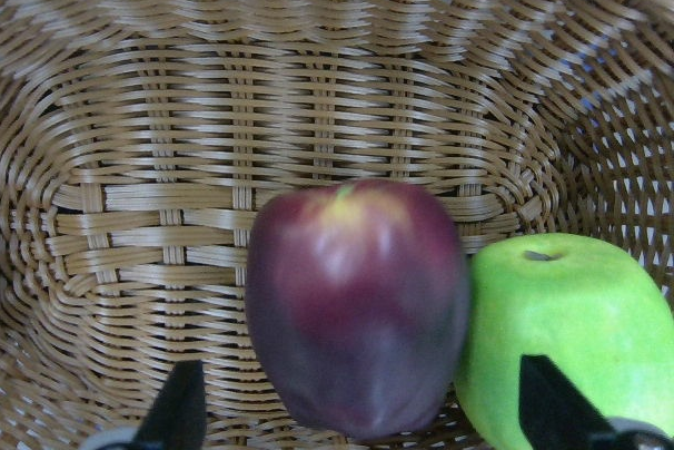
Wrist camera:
fingers to the dark apple at (358, 277) forward along the gripper's axis = 0.7 centimeters.
lateral correction for the green apple at (564, 296) = Right: 7.0 centimeters.
Image-frame vertical shift to point the gripper at the dark apple at (358, 277) = Up.
the green apple at (564, 296) vertical offset from gripper line, tool frame = Up: 1.7 centimeters.
the green apple at (564, 296) depth along approach from the gripper tips = 1.6 centimeters.
